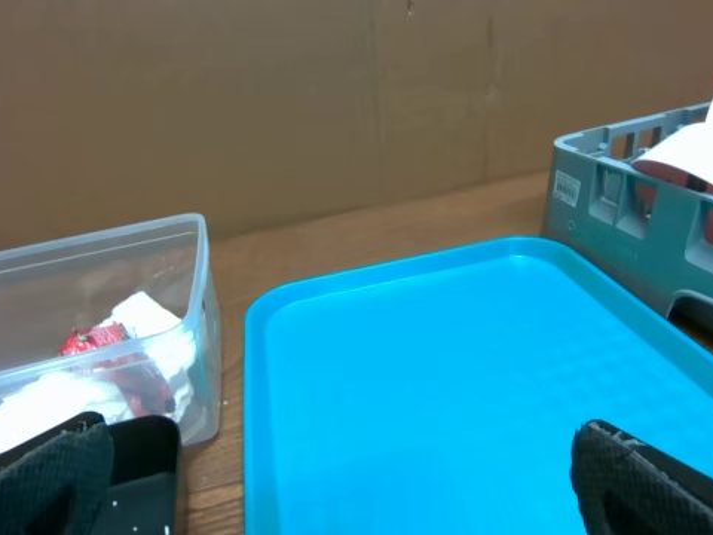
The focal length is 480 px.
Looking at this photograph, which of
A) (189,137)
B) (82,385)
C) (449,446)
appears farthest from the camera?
(189,137)

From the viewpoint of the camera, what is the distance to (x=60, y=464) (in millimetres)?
77

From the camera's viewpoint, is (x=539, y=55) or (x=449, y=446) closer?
(x=449, y=446)

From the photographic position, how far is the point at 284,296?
448 millimetres

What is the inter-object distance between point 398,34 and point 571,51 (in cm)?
22.5

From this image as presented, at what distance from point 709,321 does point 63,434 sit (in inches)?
15.98

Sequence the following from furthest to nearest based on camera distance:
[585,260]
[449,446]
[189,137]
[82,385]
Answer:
[189,137]
[585,260]
[449,446]
[82,385]

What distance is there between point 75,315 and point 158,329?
85 mm

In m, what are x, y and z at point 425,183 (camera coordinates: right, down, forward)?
(0.090, -0.110, 0.636)

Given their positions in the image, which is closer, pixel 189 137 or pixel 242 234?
pixel 189 137

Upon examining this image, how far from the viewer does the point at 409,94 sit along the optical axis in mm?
576

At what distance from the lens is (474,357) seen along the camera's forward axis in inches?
14.14

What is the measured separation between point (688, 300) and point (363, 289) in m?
0.258

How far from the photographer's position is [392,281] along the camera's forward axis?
0.464 metres

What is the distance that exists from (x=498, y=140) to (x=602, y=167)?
23.7 cm

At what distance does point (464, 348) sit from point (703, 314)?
17.2cm

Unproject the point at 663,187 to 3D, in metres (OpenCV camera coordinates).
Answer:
(0.223, -0.058, 0.354)

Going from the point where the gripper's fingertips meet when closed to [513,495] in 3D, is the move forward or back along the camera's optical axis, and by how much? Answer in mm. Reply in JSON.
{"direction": "forward", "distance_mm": 166}

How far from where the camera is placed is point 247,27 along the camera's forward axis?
0.503 m

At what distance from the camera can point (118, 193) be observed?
1.806ft

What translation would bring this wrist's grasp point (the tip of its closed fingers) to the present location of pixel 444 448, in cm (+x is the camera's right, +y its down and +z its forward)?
(5.7, 7.5, 19.8)

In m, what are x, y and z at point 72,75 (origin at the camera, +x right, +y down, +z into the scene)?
(-0.292, -0.198, 0.485)

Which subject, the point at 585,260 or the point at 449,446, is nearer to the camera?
the point at 449,446

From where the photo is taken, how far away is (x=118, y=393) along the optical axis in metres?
0.272

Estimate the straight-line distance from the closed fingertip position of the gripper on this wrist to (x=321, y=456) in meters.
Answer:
0.219

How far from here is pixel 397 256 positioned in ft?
1.680

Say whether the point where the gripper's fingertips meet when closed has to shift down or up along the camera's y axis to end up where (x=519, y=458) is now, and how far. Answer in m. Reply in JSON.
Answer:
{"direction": "down", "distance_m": 0.076}
